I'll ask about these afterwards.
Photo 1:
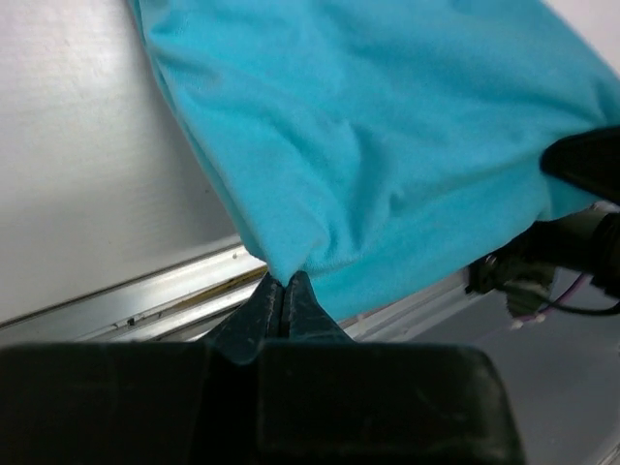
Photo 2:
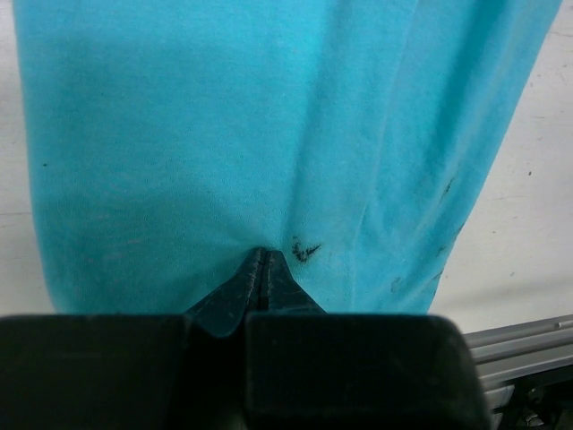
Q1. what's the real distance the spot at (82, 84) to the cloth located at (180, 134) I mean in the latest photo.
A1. About 1.2 in.

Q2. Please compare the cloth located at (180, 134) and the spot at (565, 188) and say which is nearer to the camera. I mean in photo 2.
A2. The cloth located at (180, 134).

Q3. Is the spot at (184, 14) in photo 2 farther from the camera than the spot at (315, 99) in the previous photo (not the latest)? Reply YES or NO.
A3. NO.

